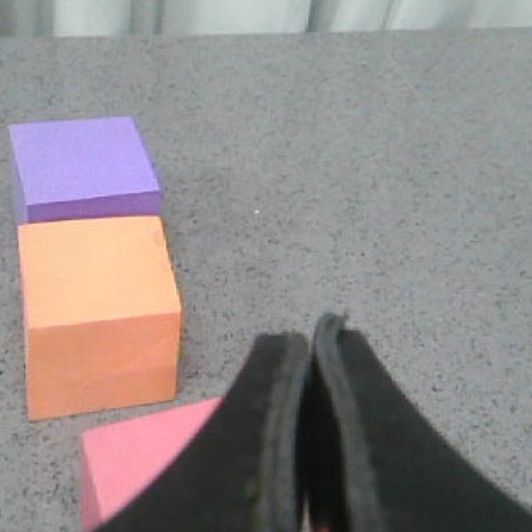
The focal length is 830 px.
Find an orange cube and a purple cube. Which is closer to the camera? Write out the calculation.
Orange cube: at (99, 287), depth ≈ 33.7 cm
Purple cube: at (77, 168), depth ≈ 39.1 cm
Compare the depths: 33.7 < 39.1
Answer: orange cube
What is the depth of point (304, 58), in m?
0.621
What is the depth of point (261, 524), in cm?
7.1
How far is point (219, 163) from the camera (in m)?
0.510
